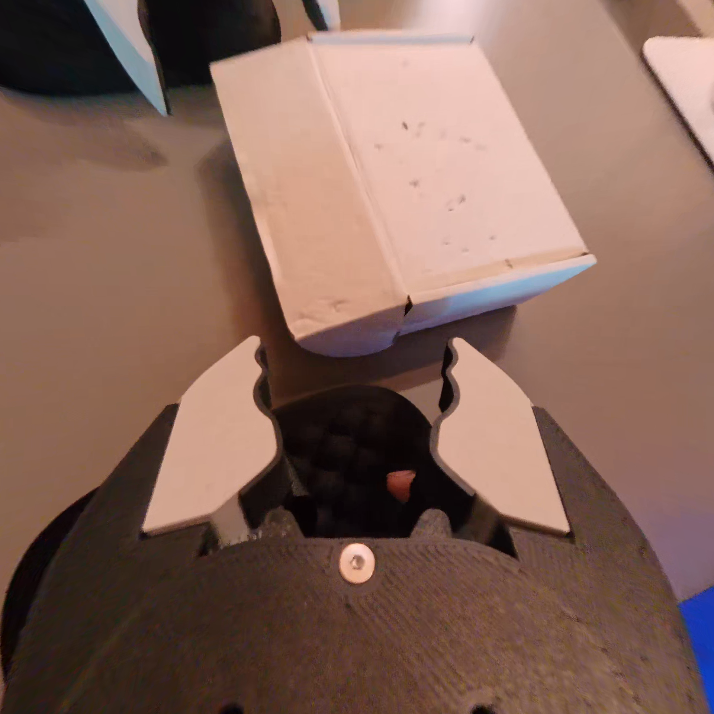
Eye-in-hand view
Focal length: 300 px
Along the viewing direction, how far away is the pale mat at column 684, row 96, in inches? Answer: 11.7 inches
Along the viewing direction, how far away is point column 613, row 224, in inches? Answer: 9.4 inches
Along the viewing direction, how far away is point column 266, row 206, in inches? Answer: 5.3 inches
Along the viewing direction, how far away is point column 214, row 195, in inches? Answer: 7.0 inches
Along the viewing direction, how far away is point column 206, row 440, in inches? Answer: 3.0 inches
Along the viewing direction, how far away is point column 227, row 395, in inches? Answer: 3.6 inches
